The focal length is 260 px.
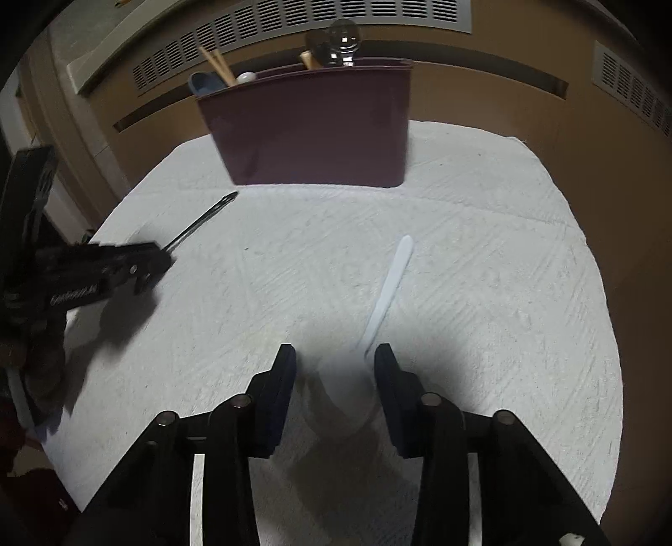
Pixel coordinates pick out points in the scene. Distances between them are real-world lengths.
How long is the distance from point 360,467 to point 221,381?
0.281 ft

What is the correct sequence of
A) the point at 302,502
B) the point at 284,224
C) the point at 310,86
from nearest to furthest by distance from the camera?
1. the point at 302,502
2. the point at 310,86
3. the point at 284,224

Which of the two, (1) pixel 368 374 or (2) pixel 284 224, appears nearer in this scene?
(1) pixel 368 374

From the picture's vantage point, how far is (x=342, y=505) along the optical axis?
0.279 ft

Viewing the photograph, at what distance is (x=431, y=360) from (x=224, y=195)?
0.237m

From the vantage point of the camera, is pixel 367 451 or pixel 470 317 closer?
pixel 367 451

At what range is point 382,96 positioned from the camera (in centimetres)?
14.0

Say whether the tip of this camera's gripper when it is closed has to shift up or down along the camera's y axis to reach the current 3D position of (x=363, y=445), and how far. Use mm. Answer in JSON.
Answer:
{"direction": "down", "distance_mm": 37}

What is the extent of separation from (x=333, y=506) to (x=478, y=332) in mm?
115

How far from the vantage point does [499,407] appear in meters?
0.099

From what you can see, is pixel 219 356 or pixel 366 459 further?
pixel 219 356

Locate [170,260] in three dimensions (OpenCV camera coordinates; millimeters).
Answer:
(-139, -20, 187)

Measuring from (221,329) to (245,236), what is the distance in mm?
79

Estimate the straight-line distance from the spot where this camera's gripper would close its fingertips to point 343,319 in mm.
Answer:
21

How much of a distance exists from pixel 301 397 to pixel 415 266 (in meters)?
0.101

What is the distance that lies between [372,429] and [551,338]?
0.118 m

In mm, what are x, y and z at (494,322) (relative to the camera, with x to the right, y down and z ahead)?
(91, 21, 126)

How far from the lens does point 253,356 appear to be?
5.28 inches

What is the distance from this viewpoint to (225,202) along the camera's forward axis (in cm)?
22.5

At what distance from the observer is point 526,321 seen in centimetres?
12.3

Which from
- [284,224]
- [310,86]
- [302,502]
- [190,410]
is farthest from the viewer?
[284,224]

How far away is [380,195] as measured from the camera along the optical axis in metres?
0.200

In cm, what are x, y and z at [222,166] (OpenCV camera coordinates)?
(-14.0, -14.7, 27.7)

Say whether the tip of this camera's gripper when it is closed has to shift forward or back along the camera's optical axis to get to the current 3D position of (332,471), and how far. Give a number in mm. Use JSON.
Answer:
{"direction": "back", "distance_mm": 33}

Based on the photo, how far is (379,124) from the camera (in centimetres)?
15.9

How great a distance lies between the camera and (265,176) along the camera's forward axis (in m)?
0.225

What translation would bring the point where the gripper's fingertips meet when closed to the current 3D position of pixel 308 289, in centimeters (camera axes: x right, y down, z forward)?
(-1.7, -3.4, 2.6)
